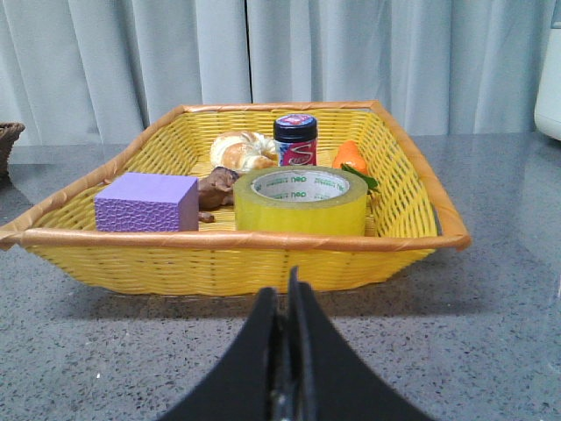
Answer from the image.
Query: Taking x to grow rightward, would the offset dx = x_object - x_centre for the yellow basket seen at (414, 219) be negative or positive?
Result: positive
Query: Sweeping right in the camera image, does the gripper travel toward or away from the purple block seen at (138, 202)?
Result: away from
Query: Fill the blank with right or left so the sentence is incorrect for the camera view: 'The gripper is not to the ___ of the bread roll seen at (238, 151).'
Result: right
